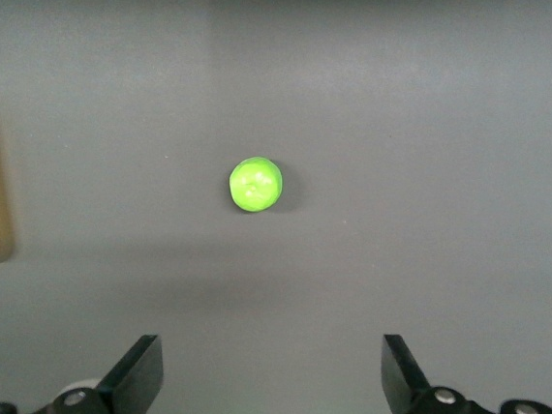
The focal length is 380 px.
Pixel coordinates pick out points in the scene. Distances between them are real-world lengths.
<question>Between the point at x=55, y=225 and the point at x=167, y=308, what's the distance? Roughly is fine. Reply in plain English.</question>
<answer>The distance from the point at x=55, y=225 to the point at x=167, y=308 is 222 mm.</answer>
<question>checking depth order, the point at x=418, y=223 or the point at x=414, y=398 nearer the camera? Reply in plain English.</question>
<answer>The nearer to the camera, of the point at x=418, y=223 and the point at x=414, y=398, is the point at x=414, y=398.</answer>
<question>Say how far the point at x=0, y=83 is from the point at x=433, y=53. Roughly is fine. Reply in plain English.</question>
<answer>The point at x=0, y=83 and the point at x=433, y=53 sit about 634 mm from each other.</answer>
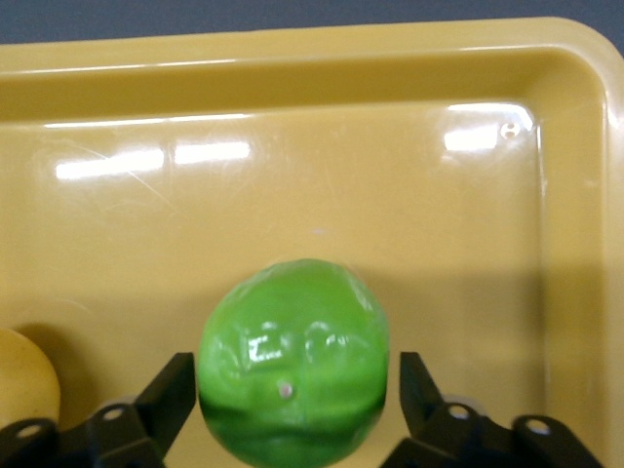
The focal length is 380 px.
<question>Between the point at x=318, y=232 and the point at x=148, y=186, what's the distance? Roughly is fine. Reply in plain English.</question>
<answer>The distance from the point at x=318, y=232 to the point at x=148, y=186 is 85 mm.</answer>
<question>checking depth order, the point at x=563, y=341 or the point at x=321, y=366 nearer the camera? Reply in plain English.</question>
<answer>The nearer to the camera, of the point at x=563, y=341 and the point at x=321, y=366, is the point at x=321, y=366.</answer>
<question>Say how far the point at x=541, y=103 is from the point at x=141, y=323. Roughly is fine. Reply in plain English.</question>
<answer>The point at x=541, y=103 and the point at x=141, y=323 sit about 217 mm from each other.</answer>
